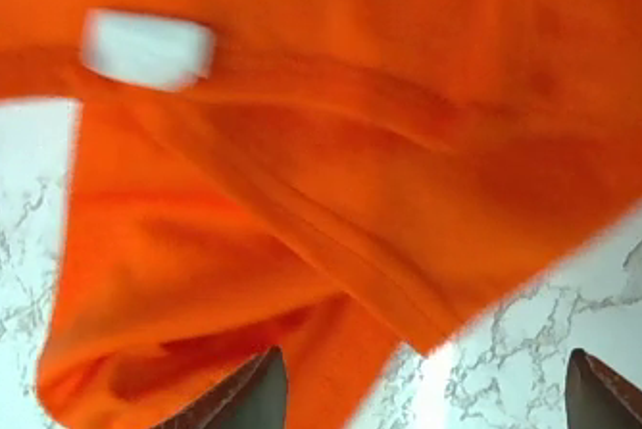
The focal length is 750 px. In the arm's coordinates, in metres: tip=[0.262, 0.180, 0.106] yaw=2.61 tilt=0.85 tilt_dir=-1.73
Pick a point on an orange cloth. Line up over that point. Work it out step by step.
Orange cloth: pixel (489, 16)
Spot straight below the gripper: (540, 311)
Offset right in the image ≈ 0.001 m
Offset up in the image ≈ 0.078 m
Image right, in the arm's axes = (cos(yaw), sin(yaw)) = (cos(2.61), sin(2.61)) = (-0.862, 0.507)
Image up, in the arm's axes = (-sin(yaw), cos(yaw)) = (-0.507, -0.862)
Move = offset right * image right + offset up * image up = 0.001 * (-0.862, 0.507) + 0.078 * (-0.507, -0.862) = (-0.040, -0.067) m
New position = tip + move = (0.262, 0.180) + (-0.040, -0.067) = (0.222, 0.113) m
Length of the move = sqrt((-0.040)^2 + (-0.067)^2) = 0.078 m
Lined up already (within 0.02 m)? 0.078 >= 0.02, so no
